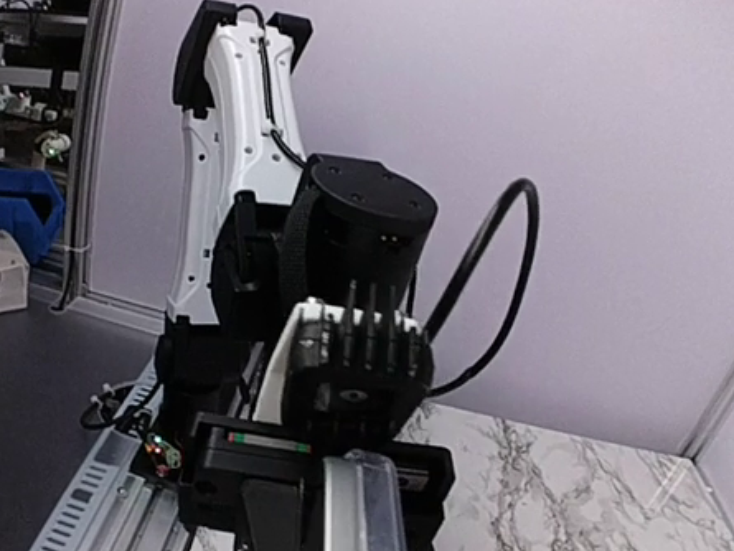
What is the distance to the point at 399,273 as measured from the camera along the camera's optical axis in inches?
9.22

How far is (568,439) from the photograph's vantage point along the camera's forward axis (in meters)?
0.77

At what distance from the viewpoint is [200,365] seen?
0.51 metres

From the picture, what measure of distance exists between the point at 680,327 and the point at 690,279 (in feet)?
0.26

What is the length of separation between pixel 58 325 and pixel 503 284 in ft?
1.98

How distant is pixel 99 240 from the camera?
0.74 meters

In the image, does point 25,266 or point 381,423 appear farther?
point 25,266

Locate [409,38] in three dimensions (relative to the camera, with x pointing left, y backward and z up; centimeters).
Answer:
(-5.1, -64.0, 28.3)

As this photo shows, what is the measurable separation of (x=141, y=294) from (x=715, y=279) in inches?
33.25

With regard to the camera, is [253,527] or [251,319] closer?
[253,527]

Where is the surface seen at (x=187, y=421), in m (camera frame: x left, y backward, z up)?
(0.184, -0.546, -0.147)

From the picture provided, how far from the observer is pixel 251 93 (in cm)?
37.3

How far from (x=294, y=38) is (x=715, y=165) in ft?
1.95

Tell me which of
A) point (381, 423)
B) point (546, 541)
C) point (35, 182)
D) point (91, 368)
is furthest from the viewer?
point (35, 182)

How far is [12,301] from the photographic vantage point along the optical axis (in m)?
0.67

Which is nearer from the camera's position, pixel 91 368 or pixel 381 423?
pixel 381 423

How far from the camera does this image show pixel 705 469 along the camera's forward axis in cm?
79.8

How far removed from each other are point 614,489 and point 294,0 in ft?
2.45

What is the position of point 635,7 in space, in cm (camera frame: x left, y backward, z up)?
(-33.4, -60.9, 34.2)

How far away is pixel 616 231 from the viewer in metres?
0.72

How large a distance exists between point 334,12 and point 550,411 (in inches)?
25.38

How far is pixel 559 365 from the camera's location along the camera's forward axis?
2.623ft

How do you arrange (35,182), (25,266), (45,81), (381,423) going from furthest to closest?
1. (35,182)
2. (45,81)
3. (25,266)
4. (381,423)
